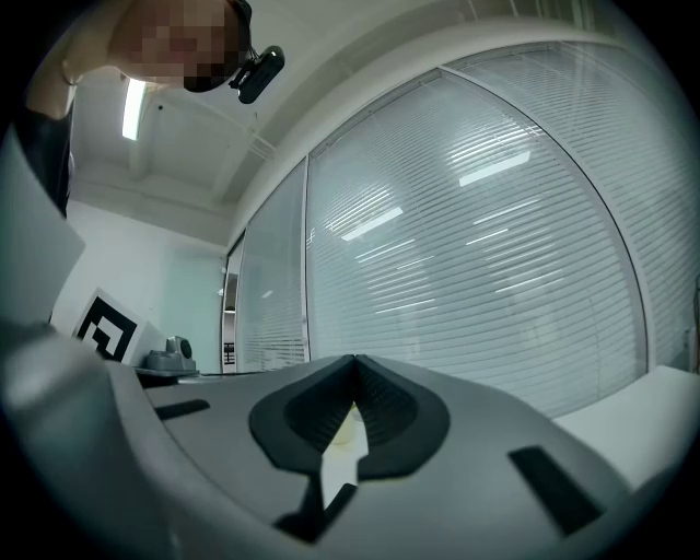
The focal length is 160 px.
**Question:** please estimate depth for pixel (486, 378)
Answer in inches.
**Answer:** 11.0 inches

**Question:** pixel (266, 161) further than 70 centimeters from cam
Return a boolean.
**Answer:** true

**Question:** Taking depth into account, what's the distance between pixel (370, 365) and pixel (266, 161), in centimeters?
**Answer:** 248.1 centimeters

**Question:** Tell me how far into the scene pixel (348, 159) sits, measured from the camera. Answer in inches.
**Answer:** 28.7 inches

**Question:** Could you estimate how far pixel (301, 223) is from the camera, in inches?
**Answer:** 32.3 inches

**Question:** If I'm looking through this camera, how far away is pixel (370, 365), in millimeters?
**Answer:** 87 millimeters

